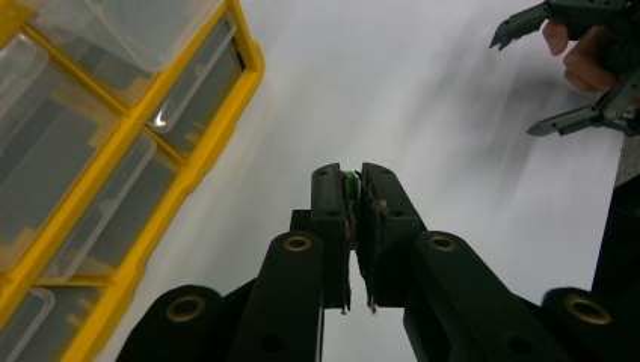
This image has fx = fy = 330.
**Question:** Is pixel (257, 27) at a shallower depth than pixel (200, 270)?
**Answer:** No.

**Question:** Now find how far pixel (103, 293) is from pixel (200, 270).
**Answer:** 7.9 centimeters.

**Question:** Compute the depth of pixel (151, 237) in camera coordinates.
**Answer:** 29.6 centimeters.

